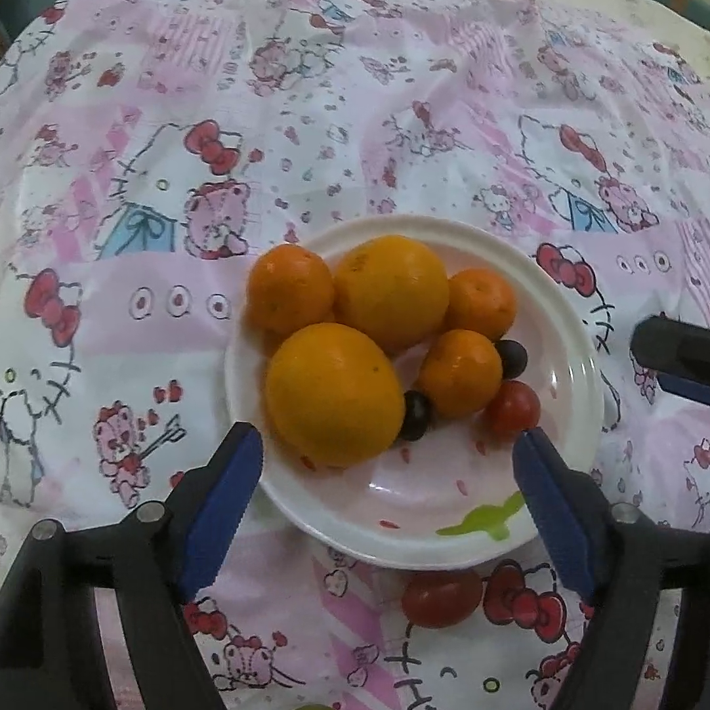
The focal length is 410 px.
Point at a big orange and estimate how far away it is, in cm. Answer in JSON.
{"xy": [334, 403], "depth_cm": 15.4}
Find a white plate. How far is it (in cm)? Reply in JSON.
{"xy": [392, 510], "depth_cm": 17.8}
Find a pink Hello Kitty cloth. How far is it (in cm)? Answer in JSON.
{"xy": [236, 95], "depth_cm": 28.6}
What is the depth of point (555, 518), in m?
0.080
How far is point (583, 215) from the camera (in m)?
0.283
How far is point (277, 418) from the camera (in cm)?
16.2
